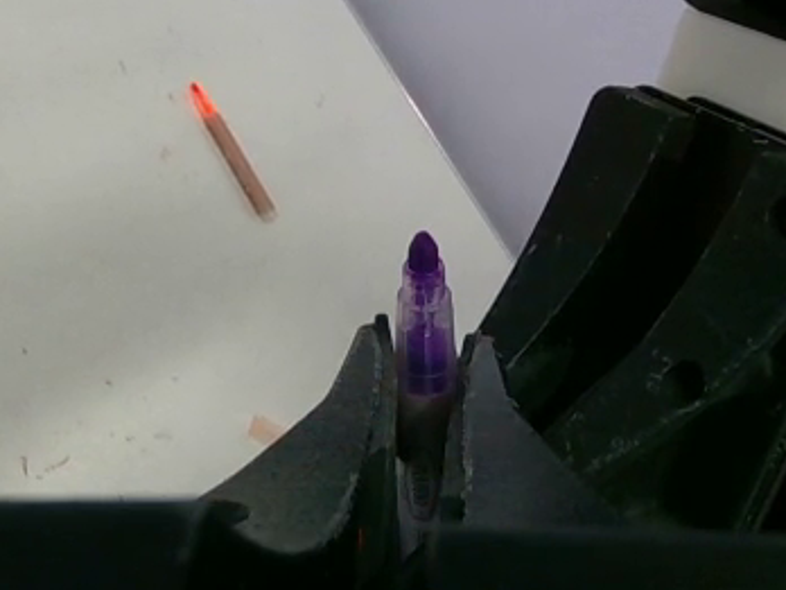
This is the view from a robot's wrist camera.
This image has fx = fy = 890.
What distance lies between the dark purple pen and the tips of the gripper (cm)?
1.8 cm.
